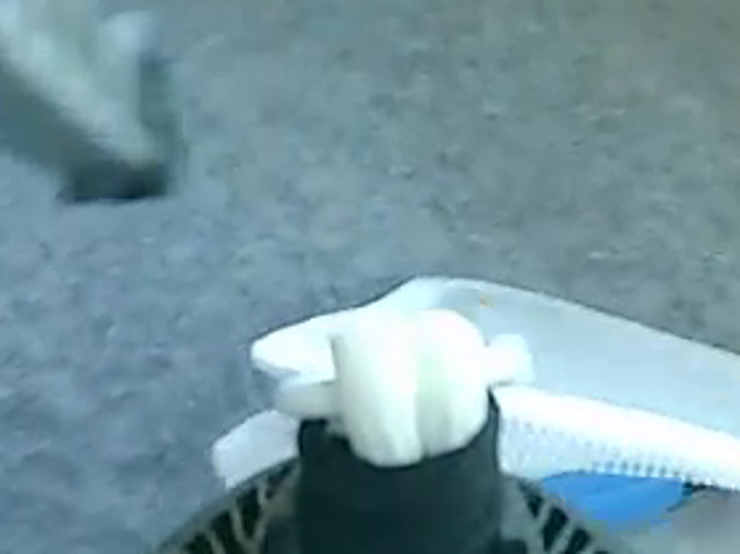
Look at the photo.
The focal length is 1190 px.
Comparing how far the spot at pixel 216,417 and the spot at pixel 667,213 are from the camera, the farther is the spot at pixel 667,213.
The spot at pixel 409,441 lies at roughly 100 mm from the camera.
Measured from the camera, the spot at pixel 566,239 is 377 mm away.
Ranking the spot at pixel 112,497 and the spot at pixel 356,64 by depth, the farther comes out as the spot at pixel 356,64.
